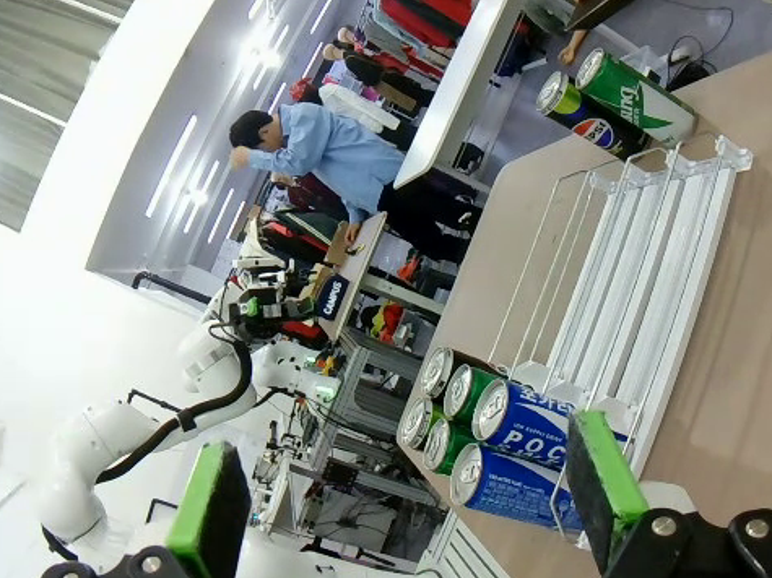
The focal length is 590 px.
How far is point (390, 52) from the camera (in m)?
4.466
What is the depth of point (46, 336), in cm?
354.6
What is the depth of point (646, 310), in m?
0.556
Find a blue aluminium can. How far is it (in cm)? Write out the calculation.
Pixel: (519, 421)
Edges: (513, 453), (534, 392)
Size in the image = √((534 − 513)² + (453 − 392)²) = 65 px
True size ≈ 5.2 cm
Depth = focal length × true size / size in the image = 590 × 5.2 / 65 = 47.2 cm
